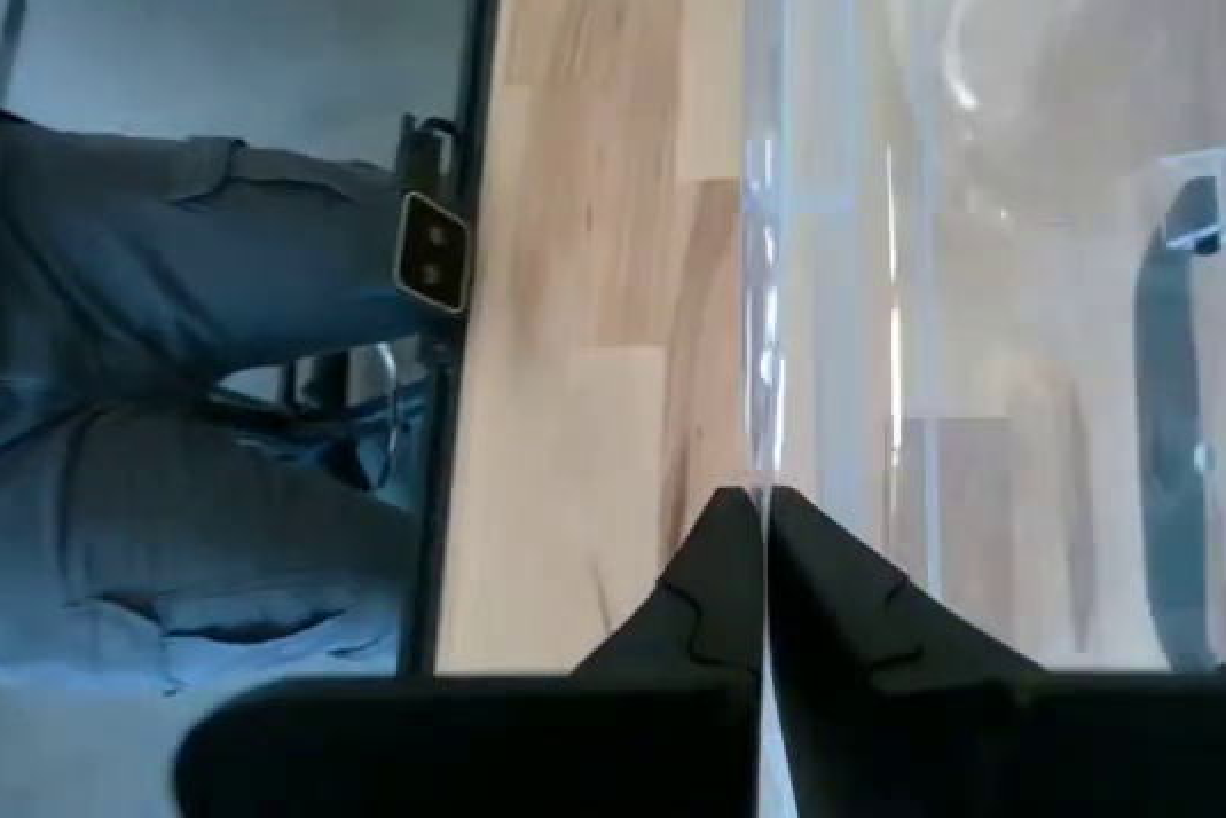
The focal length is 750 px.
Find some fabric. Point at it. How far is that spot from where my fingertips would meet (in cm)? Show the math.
Where the fingertips would meet: at (761, 526), depth ≈ 10.9 cm
Fabric: at (177, 564), depth ≈ 52.8 cm
Forward = object depth − fingertip depth = 52.8 − 10.9 = 41.9 cm
Right of the fingertips ≈ -37.7 cm
Down from the fingertips ≈ 10.0 cm
Total distance = √(forward² + right² + down²) = √(41.9² + (-37.7)² + 10.0²) = 57.2 cm
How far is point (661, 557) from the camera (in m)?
0.281
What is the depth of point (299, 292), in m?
0.577
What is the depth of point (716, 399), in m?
0.292
